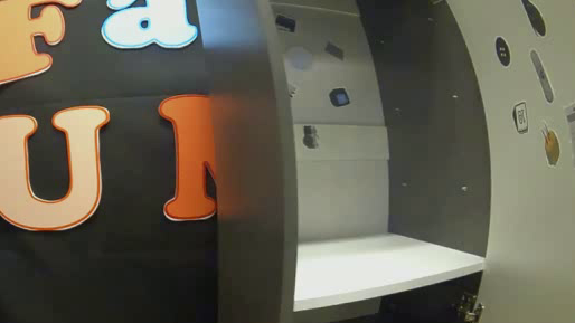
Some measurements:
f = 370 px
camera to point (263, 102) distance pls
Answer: 40.4 centimetres.
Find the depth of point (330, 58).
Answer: 77.7 centimetres.
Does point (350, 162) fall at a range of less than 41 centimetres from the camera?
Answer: No.
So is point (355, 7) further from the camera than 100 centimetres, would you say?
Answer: No.
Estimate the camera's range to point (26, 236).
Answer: 64.8 centimetres.
